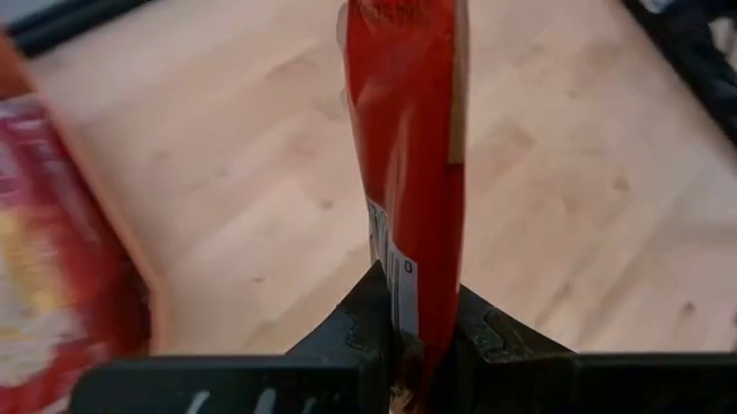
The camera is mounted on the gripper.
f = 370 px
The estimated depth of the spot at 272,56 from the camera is 37 centimeters.
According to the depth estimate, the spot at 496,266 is 40 centimeters from the camera.
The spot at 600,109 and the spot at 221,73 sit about 46 centimeters from each other.
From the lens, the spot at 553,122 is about 46 centimeters away.
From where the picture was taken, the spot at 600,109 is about 48 centimeters away.
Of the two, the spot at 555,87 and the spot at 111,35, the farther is the spot at 555,87.
